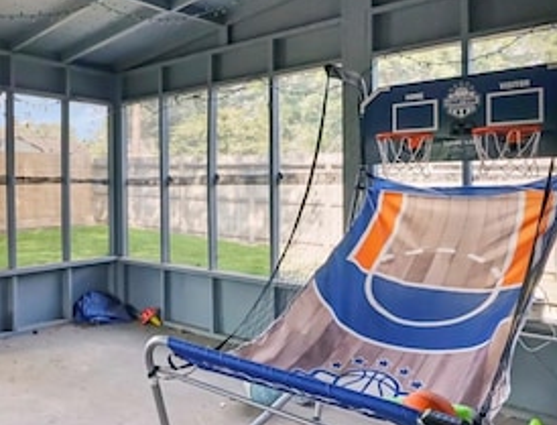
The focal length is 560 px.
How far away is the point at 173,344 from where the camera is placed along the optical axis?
8.01ft

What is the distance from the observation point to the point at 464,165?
4.38 meters

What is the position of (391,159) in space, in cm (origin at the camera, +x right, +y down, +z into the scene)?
(68, -37, 393)

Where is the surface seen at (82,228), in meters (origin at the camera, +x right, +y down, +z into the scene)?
(-2.21, 0.18, 5.94)

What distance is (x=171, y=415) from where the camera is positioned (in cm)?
371

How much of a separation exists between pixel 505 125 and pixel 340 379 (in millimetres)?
1672

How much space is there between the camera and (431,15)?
4361 millimetres

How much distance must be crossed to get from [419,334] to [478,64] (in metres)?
2.21

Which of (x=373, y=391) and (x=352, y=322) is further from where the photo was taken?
(x=352, y=322)

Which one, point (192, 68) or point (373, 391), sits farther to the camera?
point (192, 68)

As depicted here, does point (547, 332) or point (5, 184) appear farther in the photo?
point (5, 184)

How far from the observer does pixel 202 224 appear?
562cm

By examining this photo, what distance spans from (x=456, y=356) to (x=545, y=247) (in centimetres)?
66

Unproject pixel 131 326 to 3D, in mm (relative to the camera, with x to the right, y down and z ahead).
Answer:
(-1592, 1200, 5791)

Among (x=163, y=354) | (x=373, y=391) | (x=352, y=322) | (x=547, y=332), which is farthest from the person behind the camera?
(x=163, y=354)

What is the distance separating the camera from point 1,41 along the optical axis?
4.92 meters

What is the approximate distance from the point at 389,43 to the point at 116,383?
333cm

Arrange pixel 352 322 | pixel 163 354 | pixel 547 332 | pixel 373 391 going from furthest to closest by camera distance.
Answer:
1. pixel 163 354
2. pixel 547 332
3. pixel 352 322
4. pixel 373 391

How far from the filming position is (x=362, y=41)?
451 cm

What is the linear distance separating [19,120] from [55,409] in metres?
3.02

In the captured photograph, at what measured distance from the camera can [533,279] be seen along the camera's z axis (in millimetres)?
2697

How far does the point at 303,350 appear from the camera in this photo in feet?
9.55

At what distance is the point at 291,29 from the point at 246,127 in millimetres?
963
